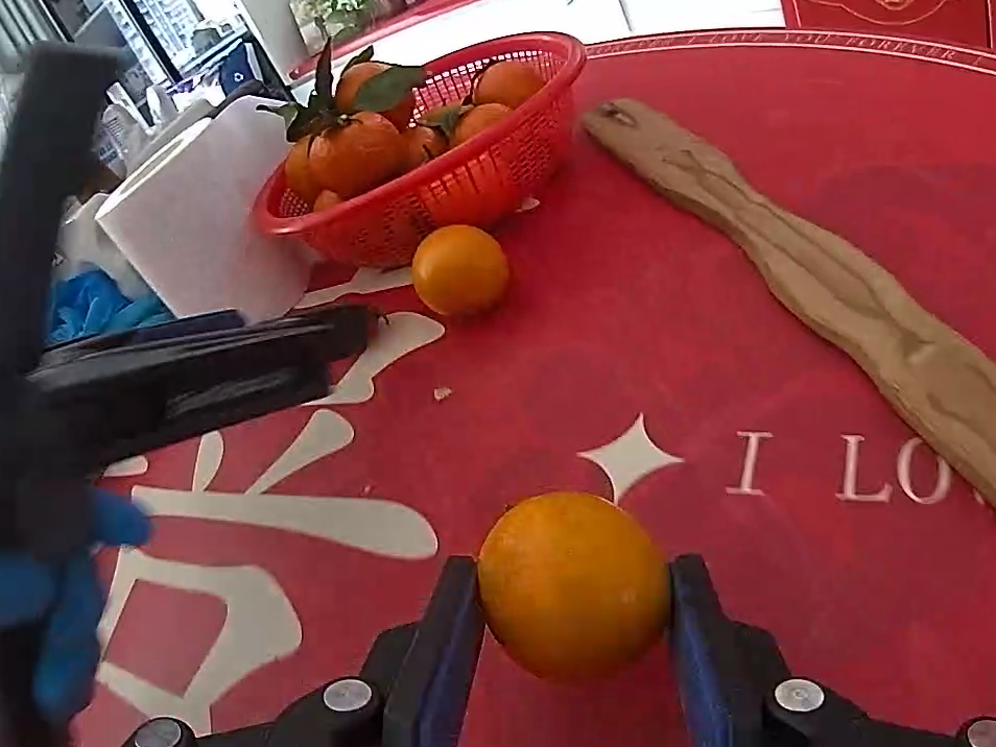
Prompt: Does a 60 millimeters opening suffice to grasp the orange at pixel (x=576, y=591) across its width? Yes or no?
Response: yes

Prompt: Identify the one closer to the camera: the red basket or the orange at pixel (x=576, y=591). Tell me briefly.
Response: That's the orange.

